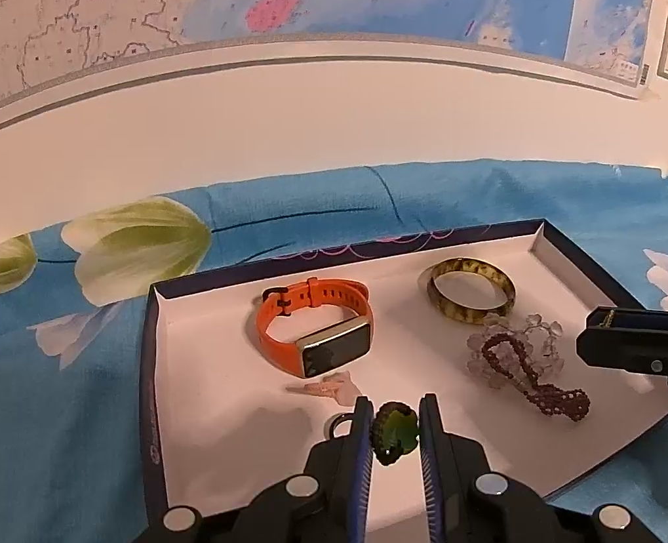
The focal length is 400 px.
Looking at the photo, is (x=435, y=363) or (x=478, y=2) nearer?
(x=435, y=363)

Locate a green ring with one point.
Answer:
[395, 433]

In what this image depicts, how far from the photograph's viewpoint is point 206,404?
0.19 m

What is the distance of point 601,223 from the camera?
1.219 feet

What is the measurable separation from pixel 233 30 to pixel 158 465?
0.27 meters

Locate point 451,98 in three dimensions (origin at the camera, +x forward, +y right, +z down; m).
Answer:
(0.317, 0.097, -0.152)

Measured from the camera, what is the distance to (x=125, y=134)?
26.3cm

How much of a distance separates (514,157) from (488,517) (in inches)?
14.70

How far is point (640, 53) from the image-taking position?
0.32 m

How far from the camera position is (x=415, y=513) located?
0.15m

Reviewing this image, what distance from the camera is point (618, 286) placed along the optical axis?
23.0cm

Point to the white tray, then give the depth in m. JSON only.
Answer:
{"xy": [206, 407], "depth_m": 0.194}

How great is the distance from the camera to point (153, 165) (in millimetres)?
283

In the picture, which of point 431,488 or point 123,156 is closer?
point 431,488

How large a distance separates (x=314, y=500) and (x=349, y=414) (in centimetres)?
11.6

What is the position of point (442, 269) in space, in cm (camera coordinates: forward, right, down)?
(27.9, 7.7, -0.2)

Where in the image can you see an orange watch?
(316, 324)

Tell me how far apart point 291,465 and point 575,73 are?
422 millimetres

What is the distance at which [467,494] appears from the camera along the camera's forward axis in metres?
0.07

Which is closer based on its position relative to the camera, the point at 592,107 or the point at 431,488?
the point at 431,488
